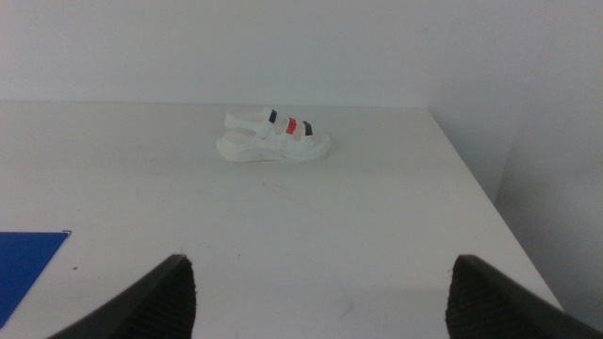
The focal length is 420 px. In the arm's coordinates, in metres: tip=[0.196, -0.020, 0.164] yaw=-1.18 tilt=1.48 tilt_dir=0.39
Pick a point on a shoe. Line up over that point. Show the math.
Shoe: at (273, 138)
Spot straight below the gripper: below the image
Offset right in the image ≈ -0.040 m
Offset up in the image ≈ 0.349 m
Image right, in the arm's axes = (cos(yaw), sin(yaw)) = (cos(-1.18), sin(-1.18)) = (0.381, -0.925)
Image up, in the arm's axes = (-sin(yaw), cos(yaw)) = (0.925, 0.381)
Move = offset right × image right + offset up × image up = -0.040 × (0.381, -0.925) + 0.349 × (0.925, 0.381) = (0.308, 0.170) m
New position = tip + move = (0.196, -0.020) + (0.308, 0.170) = (0.504, 0.150) m
Length of the move = √(0.308² + 0.170²) = 0.352 m
Already lined up (within 0.02 m)? 0.352 ≥ 0.02, so no
